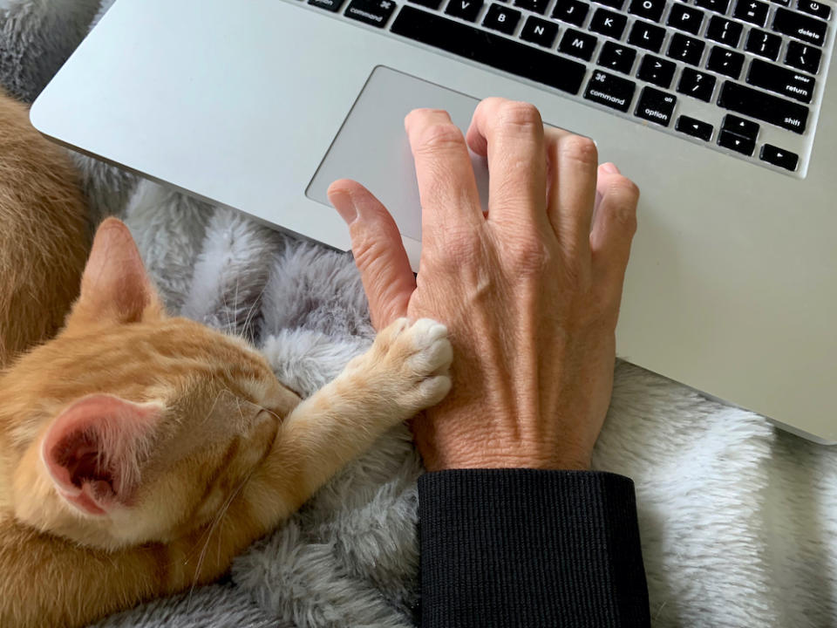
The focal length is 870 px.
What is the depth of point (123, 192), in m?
0.443
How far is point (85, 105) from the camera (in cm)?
40.3
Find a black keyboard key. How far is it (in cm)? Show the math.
Pixel: (489, 50)
Edges: (395, 18), (583, 79)
Span in pixels = sqrt((583 - 395)**2 + (79 - 18)**2) = 198 px
True span ~ 9.4 cm
Distance = focal length * true span / span in pixels = 870 * 9.4 / 198 = 41.3 cm
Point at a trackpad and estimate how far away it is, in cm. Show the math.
Pixel: (389, 144)
Edges: (330, 203), (432, 85)
Span in pixels = sqrt((432 - 330)**2 + (203 - 85)**2) = 156 px
True span ~ 7.2 cm
Distance = focal length * true span / span in pixels = 870 * 7.2 / 156 = 40.2 cm
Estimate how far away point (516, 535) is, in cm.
31.7
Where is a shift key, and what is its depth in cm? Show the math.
Pixel: (764, 106)
Edges: (721, 92), (807, 121)
Span in pixels = sqrt((807 - 721)**2 + (121 - 92)**2) = 91 px
True span ~ 4.2 cm
Distance = focal length * true span / span in pixels = 870 * 4.2 / 91 = 40.2 cm
